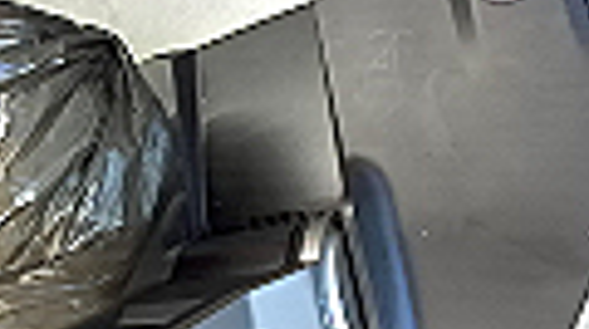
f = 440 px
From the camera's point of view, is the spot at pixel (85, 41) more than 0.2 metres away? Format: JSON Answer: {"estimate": true}
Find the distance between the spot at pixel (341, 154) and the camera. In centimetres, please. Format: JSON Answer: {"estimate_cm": 44.4}
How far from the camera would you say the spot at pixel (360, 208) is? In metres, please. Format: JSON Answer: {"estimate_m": 0.398}
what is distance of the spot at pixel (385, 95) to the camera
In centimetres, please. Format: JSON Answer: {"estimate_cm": 42.6}
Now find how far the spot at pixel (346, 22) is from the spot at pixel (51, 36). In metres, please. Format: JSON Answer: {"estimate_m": 0.270}
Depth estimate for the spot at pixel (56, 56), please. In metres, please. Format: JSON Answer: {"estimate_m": 0.314}
